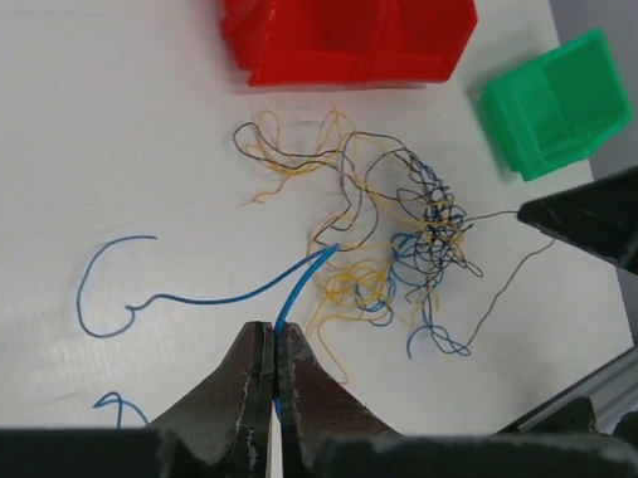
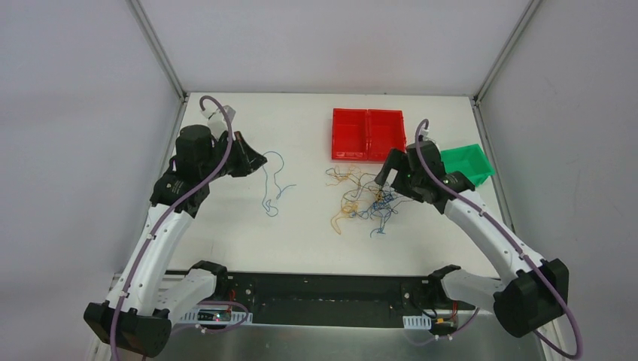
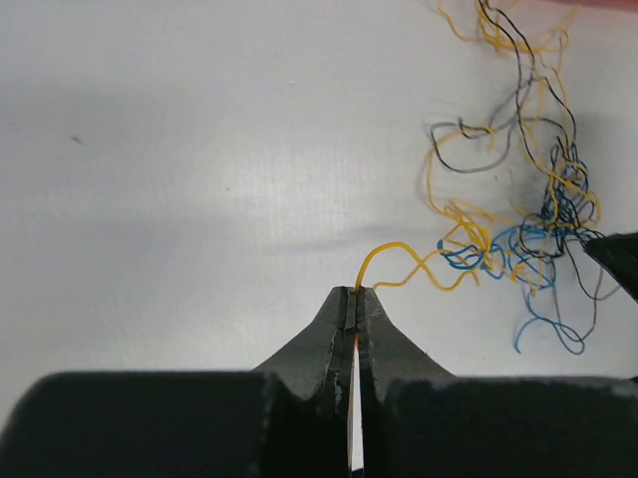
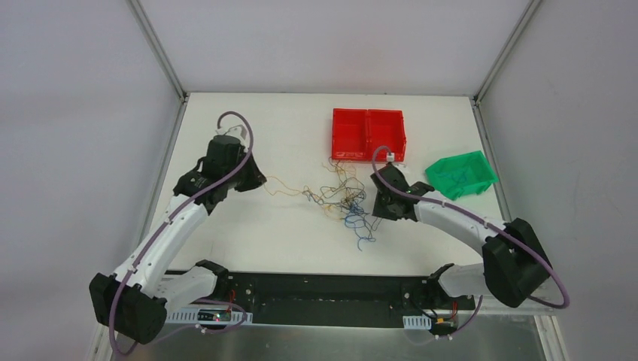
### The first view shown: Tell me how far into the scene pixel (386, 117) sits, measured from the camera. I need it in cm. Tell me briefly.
Close to 56.4 centimetres.

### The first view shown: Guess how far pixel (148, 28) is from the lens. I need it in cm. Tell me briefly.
It's 42.8 centimetres away.

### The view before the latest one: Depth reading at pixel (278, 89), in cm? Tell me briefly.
Roughly 28.7 centimetres.

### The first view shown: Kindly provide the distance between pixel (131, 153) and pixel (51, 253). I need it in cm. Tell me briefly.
My estimate is 9.5 centimetres.

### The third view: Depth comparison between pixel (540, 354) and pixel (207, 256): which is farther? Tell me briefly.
My answer is pixel (540, 354).

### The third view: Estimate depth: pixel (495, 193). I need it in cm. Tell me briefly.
I'd say 34.8 centimetres.

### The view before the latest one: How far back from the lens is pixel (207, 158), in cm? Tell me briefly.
Somewhere near 28.1 centimetres.

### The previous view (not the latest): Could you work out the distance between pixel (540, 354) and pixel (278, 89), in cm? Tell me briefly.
~33.2 centimetres

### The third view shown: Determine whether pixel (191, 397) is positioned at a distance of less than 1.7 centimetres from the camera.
No

